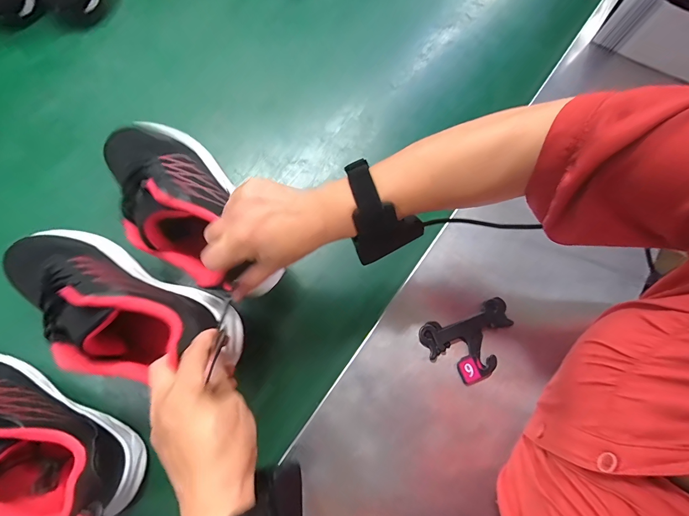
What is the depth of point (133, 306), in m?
0.275
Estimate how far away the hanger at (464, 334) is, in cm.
38.4
